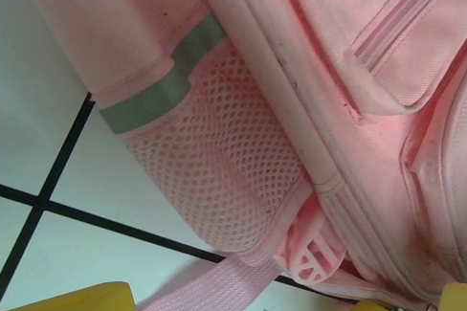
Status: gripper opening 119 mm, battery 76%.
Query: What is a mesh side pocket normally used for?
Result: Holding a water bottle
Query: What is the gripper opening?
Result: 119 mm
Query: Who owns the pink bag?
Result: I can't tell from the photo who owns it.
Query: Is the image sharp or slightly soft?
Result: Slightly soft
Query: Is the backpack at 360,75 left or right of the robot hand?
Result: Right.
